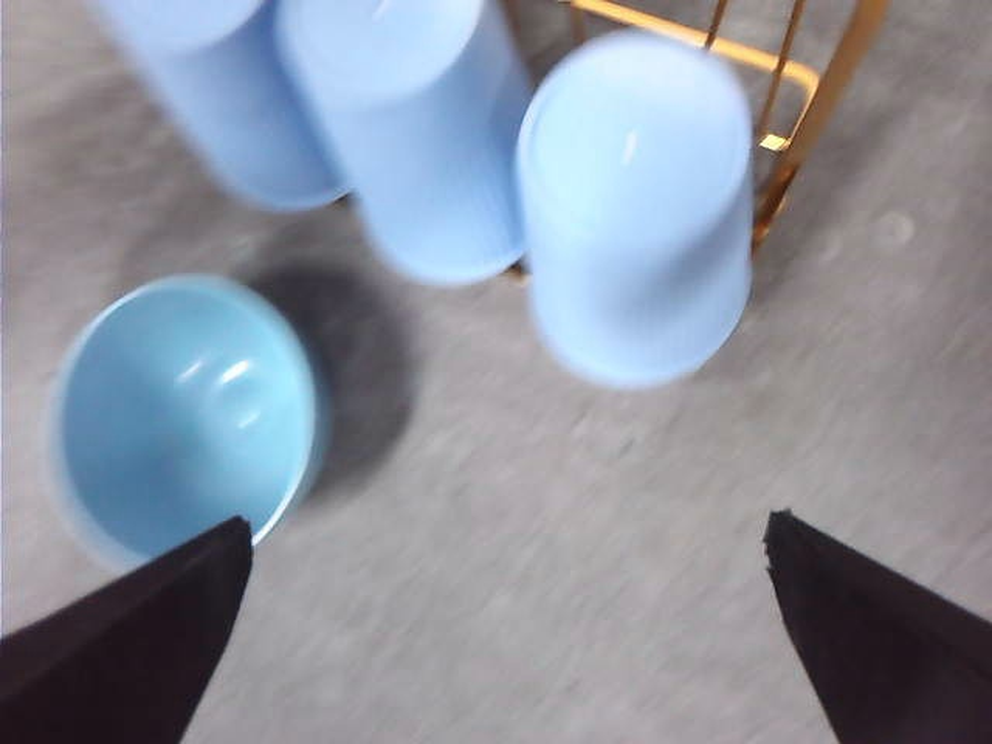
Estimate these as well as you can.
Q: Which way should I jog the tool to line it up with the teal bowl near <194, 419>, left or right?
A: Left.
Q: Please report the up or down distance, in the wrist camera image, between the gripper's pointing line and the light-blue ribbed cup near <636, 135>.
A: Up: 0.064 m.
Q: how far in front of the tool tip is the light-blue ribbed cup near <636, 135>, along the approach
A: 0.071 m.
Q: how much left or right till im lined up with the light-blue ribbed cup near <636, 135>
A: Right: 0.030 m.
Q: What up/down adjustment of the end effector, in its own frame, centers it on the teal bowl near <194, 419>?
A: Down: 0.071 m.
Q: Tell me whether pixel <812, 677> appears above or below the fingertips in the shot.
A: Below.
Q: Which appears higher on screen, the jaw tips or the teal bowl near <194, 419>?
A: The teal bowl near <194, 419>.
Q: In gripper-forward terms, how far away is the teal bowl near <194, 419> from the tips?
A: 0.199 m.
